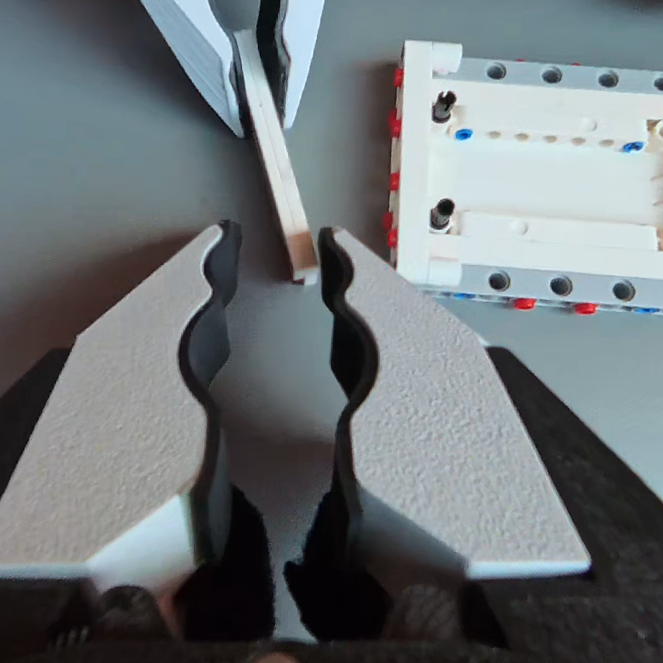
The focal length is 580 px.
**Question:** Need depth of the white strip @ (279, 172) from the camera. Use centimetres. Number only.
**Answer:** 15.4

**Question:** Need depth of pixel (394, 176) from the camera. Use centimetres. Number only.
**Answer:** 15.4

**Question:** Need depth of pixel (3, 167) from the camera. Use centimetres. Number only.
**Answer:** 15.8

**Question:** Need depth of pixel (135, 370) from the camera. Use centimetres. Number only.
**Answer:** 8.8

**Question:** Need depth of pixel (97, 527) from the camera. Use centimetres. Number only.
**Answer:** 6.7

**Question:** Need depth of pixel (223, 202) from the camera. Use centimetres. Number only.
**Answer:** 16.2

